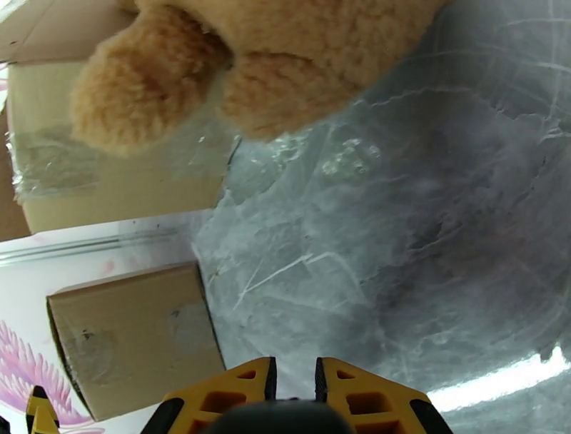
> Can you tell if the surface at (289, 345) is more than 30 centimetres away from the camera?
no
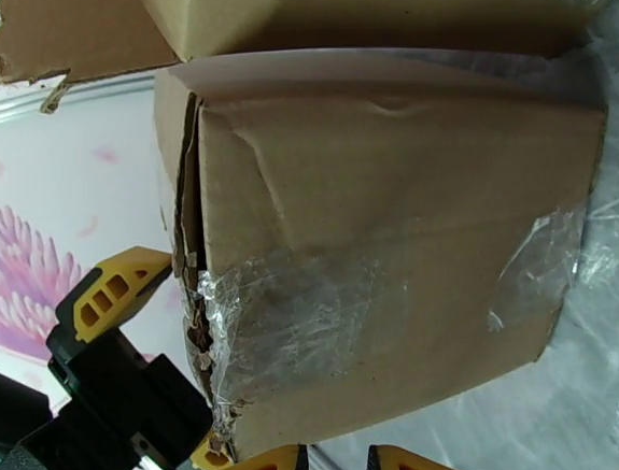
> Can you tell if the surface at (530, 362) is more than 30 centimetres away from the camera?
no
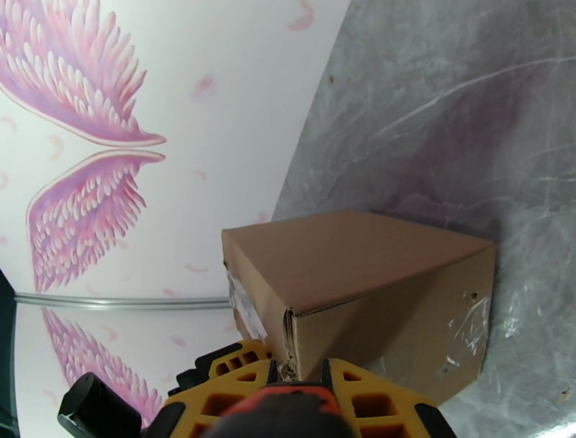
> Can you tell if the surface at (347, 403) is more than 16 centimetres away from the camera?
no
